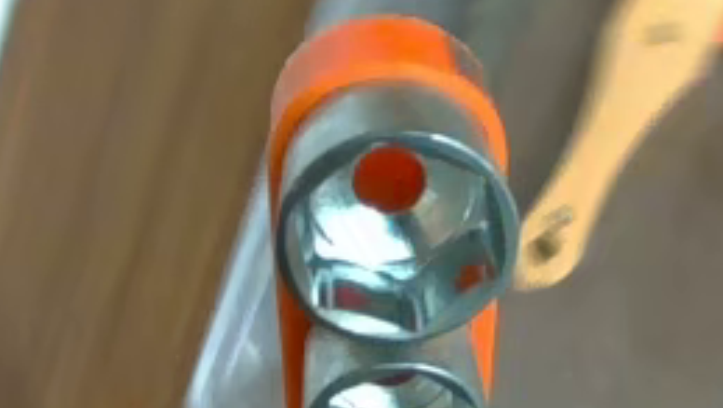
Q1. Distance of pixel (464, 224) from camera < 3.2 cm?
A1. No

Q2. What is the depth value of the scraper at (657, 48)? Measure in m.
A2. It's 0.317 m away.

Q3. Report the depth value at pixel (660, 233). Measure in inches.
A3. Maybe 13.5 in.

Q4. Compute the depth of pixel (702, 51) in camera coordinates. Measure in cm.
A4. 31.2 cm.

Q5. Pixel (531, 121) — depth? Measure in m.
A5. It's roughly 0.356 m from the lens.

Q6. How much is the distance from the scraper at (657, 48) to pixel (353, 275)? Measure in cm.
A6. Looks like 27.5 cm.

